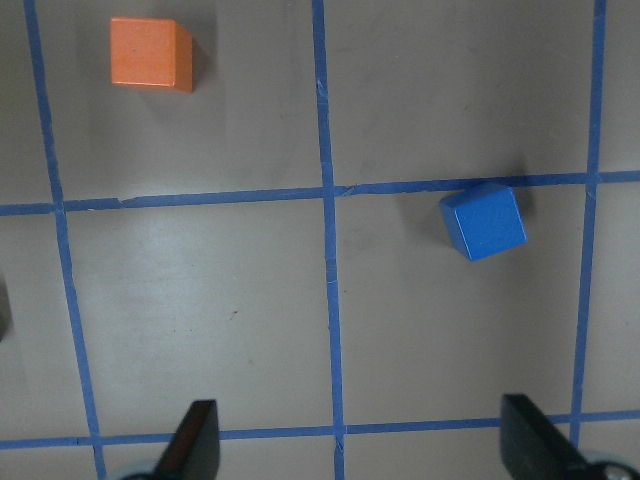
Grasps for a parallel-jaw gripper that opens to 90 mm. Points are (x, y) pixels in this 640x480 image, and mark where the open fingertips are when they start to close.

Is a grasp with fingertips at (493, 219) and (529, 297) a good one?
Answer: No

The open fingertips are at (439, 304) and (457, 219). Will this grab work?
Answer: No

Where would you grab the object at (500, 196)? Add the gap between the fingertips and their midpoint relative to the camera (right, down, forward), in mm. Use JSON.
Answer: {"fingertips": [[438, 236], [519, 204]], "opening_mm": 73, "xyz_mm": [134, -18, 395]}

